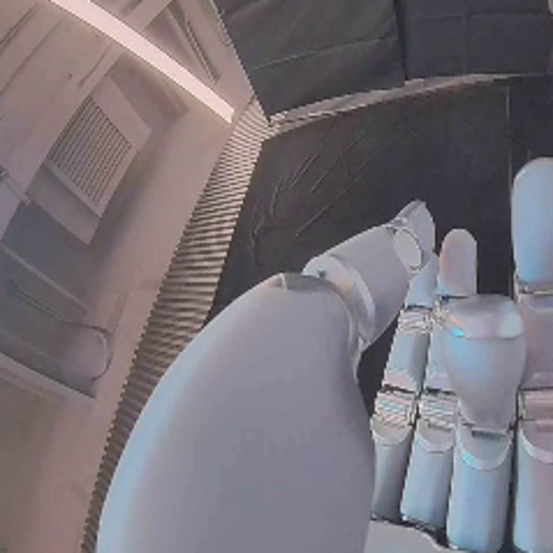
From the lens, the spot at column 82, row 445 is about 126.1 cm away.
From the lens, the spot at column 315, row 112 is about 137.0 cm away.
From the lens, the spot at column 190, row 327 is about 117.1 cm away.
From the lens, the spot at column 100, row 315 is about 154.2 cm away.
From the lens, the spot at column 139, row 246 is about 165.4 cm away.
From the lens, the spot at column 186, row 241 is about 147.6 cm away.
